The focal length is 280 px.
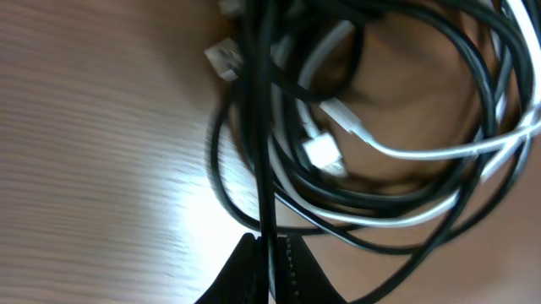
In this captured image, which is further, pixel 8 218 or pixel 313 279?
pixel 8 218

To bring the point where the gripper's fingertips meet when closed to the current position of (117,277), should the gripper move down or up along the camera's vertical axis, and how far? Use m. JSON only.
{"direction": "down", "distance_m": 0.037}

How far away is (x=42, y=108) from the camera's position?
11.4 cm

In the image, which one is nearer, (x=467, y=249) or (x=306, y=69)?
(x=306, y=69)

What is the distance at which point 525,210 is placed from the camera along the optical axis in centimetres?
16.7

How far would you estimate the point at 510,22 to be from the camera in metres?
0.115

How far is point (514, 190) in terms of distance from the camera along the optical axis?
0.524ft

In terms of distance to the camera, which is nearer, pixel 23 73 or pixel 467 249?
pixel 23 73

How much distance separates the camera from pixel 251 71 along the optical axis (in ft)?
0.369

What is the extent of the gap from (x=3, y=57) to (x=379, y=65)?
0.499 feet

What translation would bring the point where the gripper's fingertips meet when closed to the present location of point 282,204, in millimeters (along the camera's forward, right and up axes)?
(50, 6, 6)

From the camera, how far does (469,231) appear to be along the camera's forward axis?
169 mm

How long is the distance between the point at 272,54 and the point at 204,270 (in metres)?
0.124

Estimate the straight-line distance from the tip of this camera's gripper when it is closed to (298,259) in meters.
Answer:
0.025

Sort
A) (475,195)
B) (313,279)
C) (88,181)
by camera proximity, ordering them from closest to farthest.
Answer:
1. (313,279)
2. (88,181)
3. (475,195)

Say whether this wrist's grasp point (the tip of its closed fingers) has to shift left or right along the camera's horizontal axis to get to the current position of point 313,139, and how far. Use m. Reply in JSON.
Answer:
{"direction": "right", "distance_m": 0.019}

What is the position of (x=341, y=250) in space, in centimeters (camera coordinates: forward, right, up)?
(16.3, 4.1, -5.8)

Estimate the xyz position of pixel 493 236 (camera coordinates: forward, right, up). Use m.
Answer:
(0.173, 0.141, -0.054)

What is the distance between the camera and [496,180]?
15.4cm

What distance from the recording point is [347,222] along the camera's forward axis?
0.150m

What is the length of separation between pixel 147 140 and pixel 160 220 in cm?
4.4

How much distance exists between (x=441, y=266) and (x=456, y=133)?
95 mm

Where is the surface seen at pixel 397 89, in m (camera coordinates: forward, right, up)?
(0.127, 0.058, 0.029)

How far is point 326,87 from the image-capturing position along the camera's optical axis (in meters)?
0.123

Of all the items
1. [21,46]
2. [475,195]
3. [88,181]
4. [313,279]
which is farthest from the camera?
[475,195]

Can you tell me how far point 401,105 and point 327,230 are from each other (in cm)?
7.5

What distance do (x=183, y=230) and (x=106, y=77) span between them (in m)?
0.082
